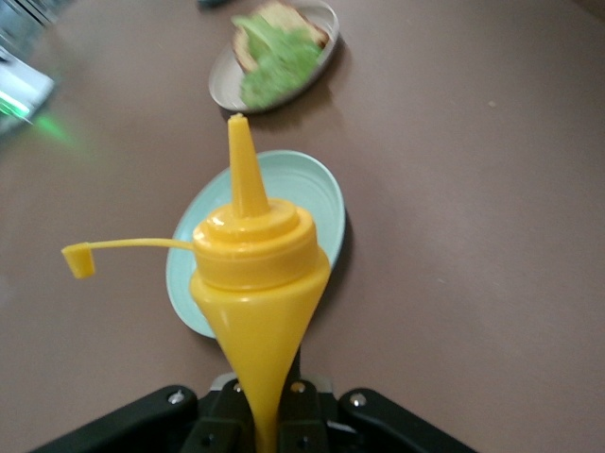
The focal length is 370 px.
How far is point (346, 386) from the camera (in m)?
0.269
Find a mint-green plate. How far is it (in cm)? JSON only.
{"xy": [295, 176], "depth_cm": 37.8}
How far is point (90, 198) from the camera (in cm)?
57.8
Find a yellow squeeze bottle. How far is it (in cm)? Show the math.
Position in the image: (259, 278)
Edge pixels: (197, 267), (317, 304)
Size in pixels = sqrt((317 - 197)^2 + (304 - 267)^2) = 126 px
Actual size: about 3.8 cm
Depth = focal length * actual size / size in pixels = 370 * 3.8 / 126 = 11.2 cm
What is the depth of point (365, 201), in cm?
34.0
